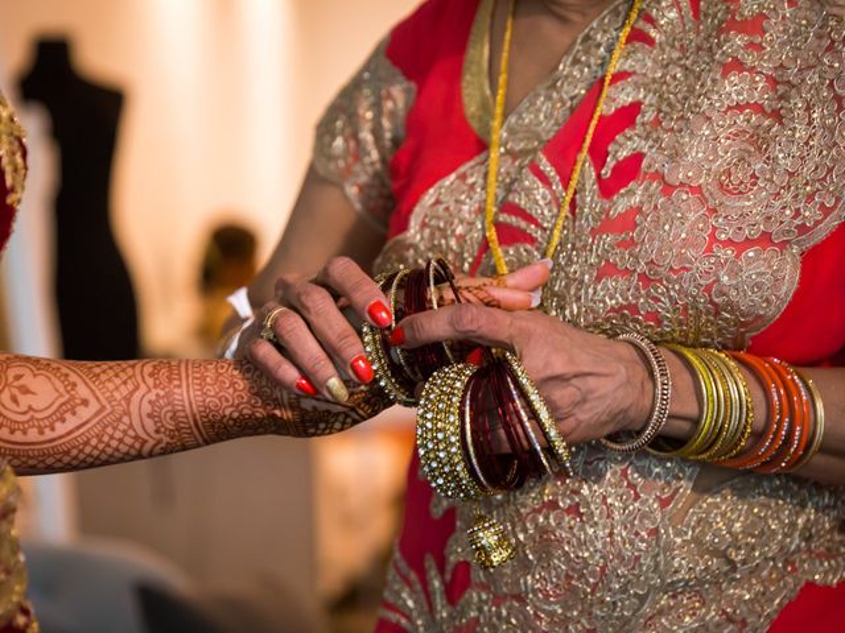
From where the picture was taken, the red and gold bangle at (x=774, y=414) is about 1035 mm away.
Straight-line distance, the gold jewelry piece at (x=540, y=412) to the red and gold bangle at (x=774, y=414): 142 mm.
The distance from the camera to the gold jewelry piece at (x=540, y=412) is 989 mm.
